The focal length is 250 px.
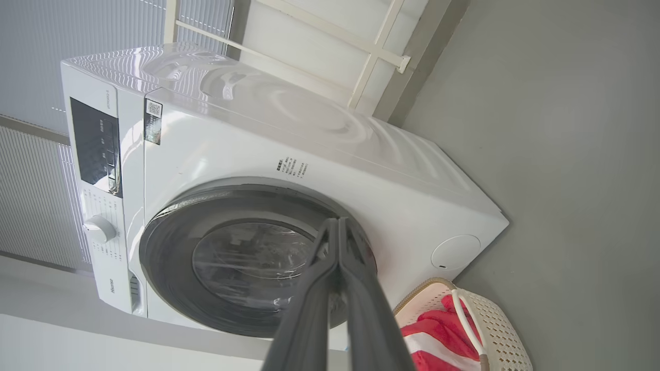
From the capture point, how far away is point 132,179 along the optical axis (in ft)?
1.315

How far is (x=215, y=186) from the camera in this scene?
0.395m

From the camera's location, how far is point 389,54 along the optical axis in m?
1.104

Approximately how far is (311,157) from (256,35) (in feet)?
3.143

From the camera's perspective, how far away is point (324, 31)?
1.042 m

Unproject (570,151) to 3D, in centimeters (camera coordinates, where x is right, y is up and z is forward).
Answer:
(43.9, 10.1, 44.7)

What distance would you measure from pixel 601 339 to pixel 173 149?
669 millimetres

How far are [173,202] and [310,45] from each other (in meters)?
0.975

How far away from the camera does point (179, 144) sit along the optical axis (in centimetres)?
36.9

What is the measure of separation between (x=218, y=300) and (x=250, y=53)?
1.010 m

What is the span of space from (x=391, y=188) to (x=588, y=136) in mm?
359

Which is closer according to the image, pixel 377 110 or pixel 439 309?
pixel 439 309

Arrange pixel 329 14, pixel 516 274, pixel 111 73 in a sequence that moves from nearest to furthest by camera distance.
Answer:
1. pixel 111 73
2. pixel 516 274
3. pixel 329 14

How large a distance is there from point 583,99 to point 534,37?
0.252m

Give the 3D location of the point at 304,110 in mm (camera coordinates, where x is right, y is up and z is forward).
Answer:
(-56, 216, 562)

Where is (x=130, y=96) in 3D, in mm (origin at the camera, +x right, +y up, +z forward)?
(-273, 152, 339)

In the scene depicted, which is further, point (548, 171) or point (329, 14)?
point (329, 14)

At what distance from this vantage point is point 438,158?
2.218ft

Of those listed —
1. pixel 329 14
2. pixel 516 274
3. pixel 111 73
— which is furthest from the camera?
pixel 329 14

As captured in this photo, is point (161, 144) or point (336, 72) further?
point (336, 72)

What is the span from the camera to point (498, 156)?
0.606 metres

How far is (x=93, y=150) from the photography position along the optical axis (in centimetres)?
38.2

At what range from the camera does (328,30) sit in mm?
1042
